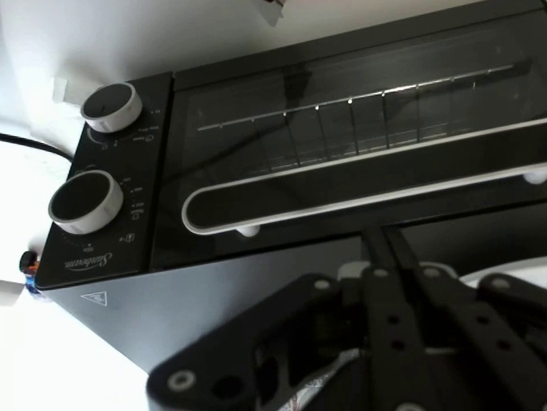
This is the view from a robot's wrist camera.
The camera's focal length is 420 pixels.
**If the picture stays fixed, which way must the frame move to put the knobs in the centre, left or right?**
left

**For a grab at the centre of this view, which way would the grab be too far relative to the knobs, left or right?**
right

